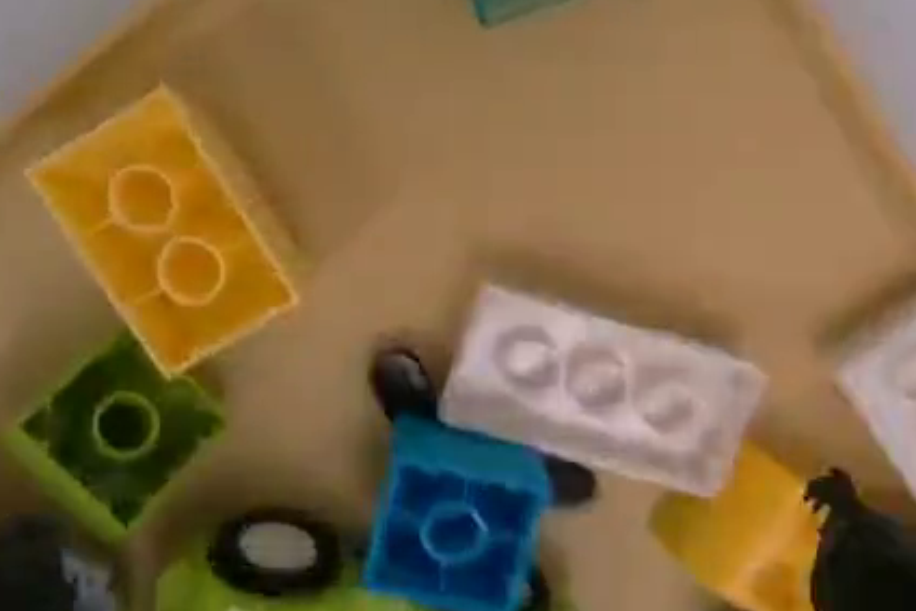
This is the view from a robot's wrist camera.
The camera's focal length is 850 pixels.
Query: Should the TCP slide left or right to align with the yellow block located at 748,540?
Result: right
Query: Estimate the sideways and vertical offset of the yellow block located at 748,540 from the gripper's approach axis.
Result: right by 6.9 cm; down by 7.0 cm
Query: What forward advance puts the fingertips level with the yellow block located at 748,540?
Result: approx. 7.0 cm
